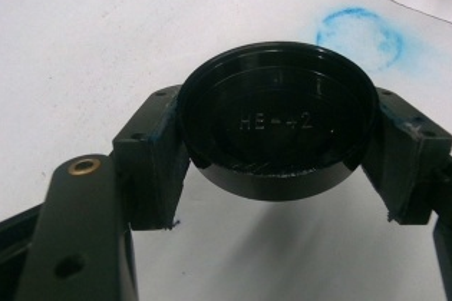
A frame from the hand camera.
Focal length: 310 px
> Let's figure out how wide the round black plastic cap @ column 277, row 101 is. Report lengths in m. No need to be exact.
0.06 metres
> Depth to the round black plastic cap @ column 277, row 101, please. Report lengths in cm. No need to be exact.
11 centimetres
